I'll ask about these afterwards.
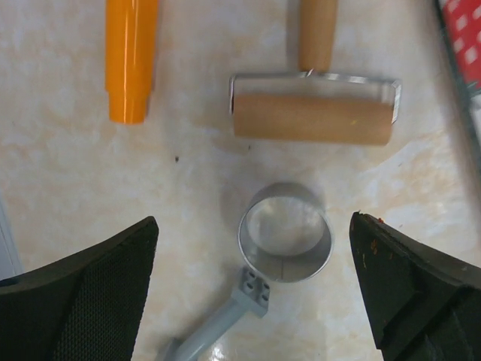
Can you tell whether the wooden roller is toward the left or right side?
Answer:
right
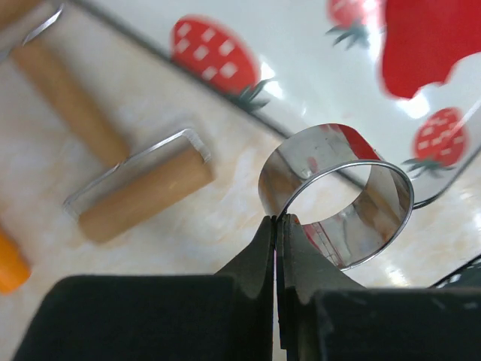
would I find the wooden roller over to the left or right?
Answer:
left
